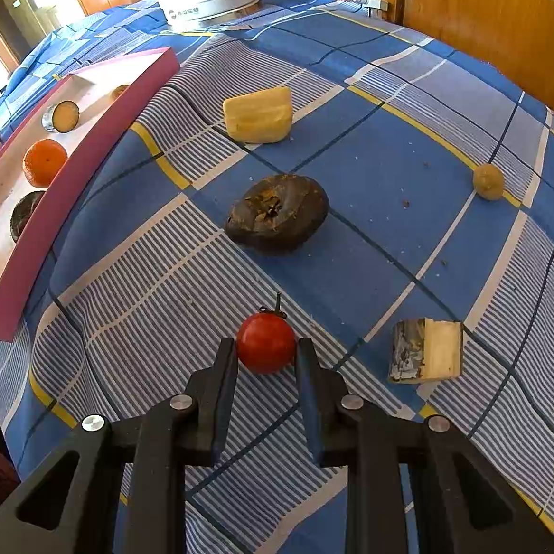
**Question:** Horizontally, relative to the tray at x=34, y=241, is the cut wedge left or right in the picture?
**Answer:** right

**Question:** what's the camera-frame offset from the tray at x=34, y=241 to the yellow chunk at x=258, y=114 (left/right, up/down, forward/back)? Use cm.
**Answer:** 15.4 cm right, 7.7 cm up and 0.9 cm forward

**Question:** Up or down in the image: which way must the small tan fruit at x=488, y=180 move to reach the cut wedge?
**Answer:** down

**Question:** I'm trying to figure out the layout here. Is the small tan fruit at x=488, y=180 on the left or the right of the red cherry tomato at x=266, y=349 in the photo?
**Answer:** right

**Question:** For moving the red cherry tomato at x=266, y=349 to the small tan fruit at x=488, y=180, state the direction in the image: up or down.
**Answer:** up

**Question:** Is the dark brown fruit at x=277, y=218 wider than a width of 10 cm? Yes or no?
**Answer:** no

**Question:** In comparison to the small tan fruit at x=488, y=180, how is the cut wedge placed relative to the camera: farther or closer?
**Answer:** closer

